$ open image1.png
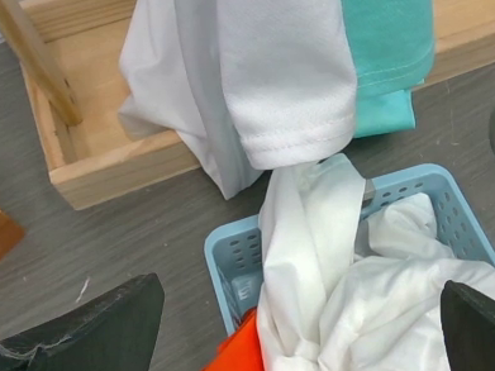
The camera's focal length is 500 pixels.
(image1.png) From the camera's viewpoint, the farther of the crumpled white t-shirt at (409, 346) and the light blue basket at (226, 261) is the light blue basket.
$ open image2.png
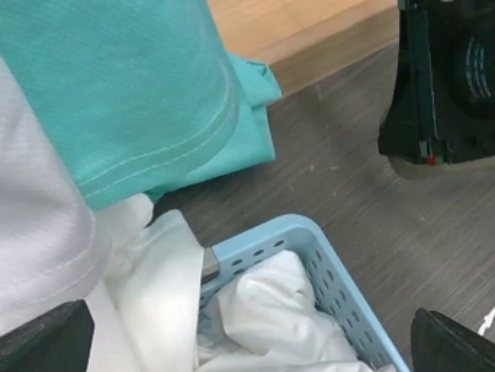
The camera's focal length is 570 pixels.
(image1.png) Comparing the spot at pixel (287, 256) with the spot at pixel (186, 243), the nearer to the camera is the spot at pixel (287, 256).
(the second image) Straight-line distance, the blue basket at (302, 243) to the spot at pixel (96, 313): 14 cm.
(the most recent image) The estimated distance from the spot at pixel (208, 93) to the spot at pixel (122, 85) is 3 cm.
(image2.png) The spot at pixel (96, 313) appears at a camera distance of 30 cm.
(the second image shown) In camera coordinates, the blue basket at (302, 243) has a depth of 36 cm.
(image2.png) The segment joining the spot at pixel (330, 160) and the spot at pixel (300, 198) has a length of 4 cm.
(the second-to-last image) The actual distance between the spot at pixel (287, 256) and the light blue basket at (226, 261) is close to 8 cm.
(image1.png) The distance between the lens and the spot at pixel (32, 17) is 57 cm.
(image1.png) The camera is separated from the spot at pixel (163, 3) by 46 cm.
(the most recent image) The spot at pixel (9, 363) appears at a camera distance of 10 cm.
